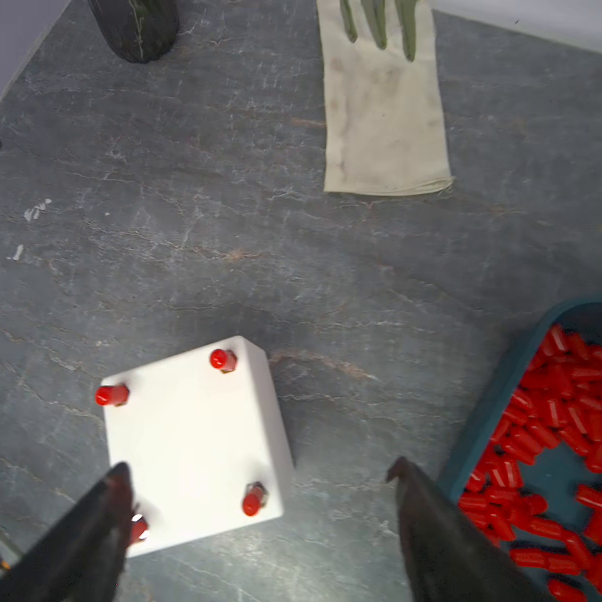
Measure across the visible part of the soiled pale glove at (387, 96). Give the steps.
Physical size ≈ 12.6 cm
Edge pixels: (325, 99), (439, 94)
Size in the image = √((439 − 325)² + (99 − 94)²) = 114 px
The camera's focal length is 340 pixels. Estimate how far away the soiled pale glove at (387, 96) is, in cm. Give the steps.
Distance from the camera = focal length × physical size ÷ size in the image = 340 × 12.6 ÷ 114 = 37.6 cm
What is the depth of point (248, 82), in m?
0.424
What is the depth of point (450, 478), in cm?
25.1
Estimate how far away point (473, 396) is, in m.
0.306
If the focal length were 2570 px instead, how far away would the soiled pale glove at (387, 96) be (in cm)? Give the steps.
Distance from the camera = focal length × physical size ÷ size in the image = 2570 × 12.6 ÷ 114 = 284.1 cm
